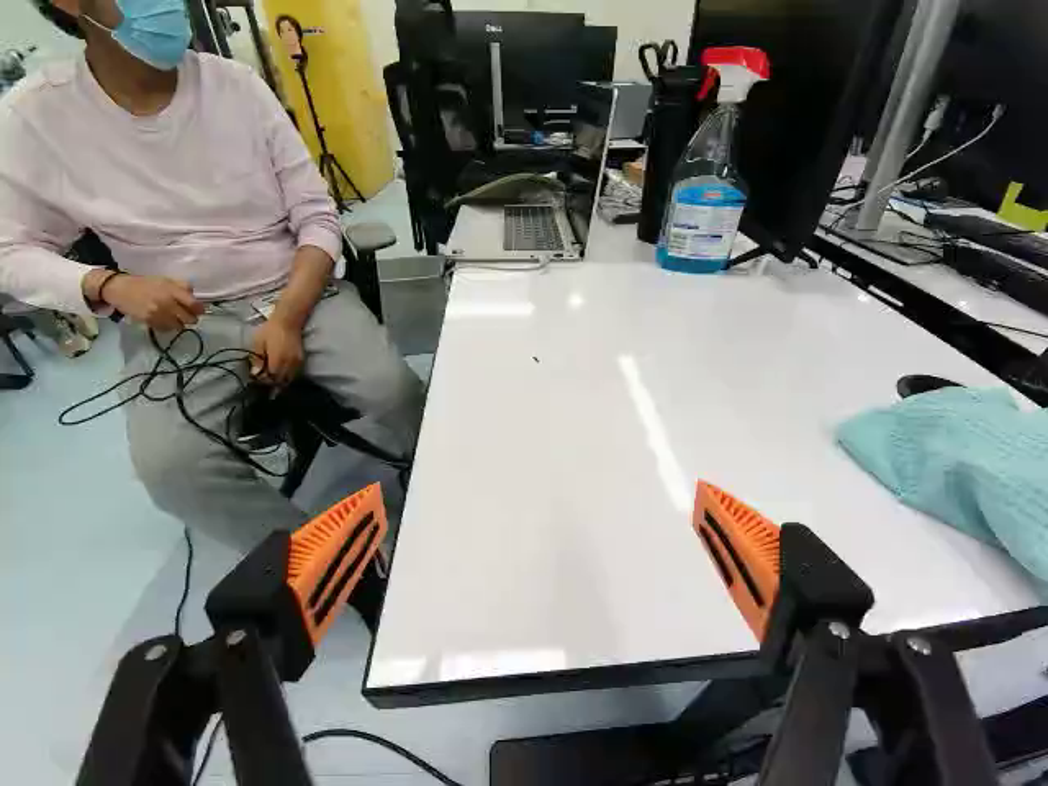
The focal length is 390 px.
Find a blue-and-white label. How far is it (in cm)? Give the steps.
Pixel: (708, 212)
Edges: (671, 215), (737, 226)
Span in pixels = √((737 - 671)² + (226 - 215)²) = 67 px
True span ≈ 9.6 cm
Distance = focal length · true span / span in pixels = 390 · 9.6 / 67 = 55.9 cm
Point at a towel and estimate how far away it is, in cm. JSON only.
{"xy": [955, 451], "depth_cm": 27.2}
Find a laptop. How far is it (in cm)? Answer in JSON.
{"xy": [547, 228], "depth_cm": 71.0}
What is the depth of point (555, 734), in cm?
77.1
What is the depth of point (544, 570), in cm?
23.7
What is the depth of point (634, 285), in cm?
56.8
